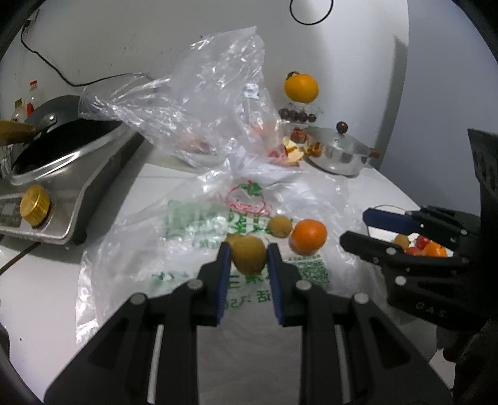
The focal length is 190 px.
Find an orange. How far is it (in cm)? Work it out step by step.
Position in the image: (308, 236)
Edges: (300, 254), (316, 220)
Size in pixels = √((316 − 300)² + (254 − 220)²) = 38 px
True size ≈ 4.0 cm
Depth = focal length × true size / size in pixels = 190 × 4.0 / 38 = 20.0 cm
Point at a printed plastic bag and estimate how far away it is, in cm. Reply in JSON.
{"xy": [213, 110], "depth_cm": 25.7}
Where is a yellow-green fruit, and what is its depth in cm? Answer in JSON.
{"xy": [248, 250], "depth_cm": 11.2}
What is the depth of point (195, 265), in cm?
17.6
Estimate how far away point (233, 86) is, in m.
0.26
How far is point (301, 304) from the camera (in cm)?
7.0
